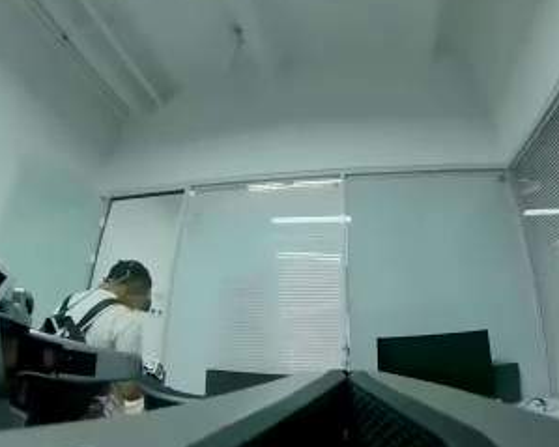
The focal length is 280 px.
Measured from the camera, the surface at 541,273 is 1.3 m away.
From the lens, the surface at 298,320 is about 1.8 m away.
From the look of it, the surface at 496,100 is 1.8 m from the camera.
